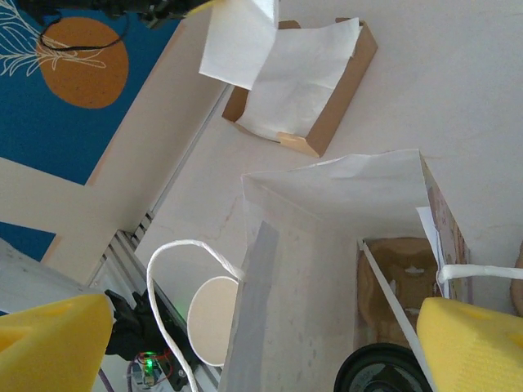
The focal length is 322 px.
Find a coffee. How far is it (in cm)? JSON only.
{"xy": [377, 372], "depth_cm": 24.8}
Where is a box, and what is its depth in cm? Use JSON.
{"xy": [327, 131], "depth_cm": 49.6}
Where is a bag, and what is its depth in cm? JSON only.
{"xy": [327, 196], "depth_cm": 23.5}
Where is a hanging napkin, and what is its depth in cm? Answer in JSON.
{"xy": [237, 41], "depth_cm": 35.6}
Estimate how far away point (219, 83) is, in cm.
80.1
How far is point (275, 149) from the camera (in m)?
0.577
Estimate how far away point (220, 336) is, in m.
0.324
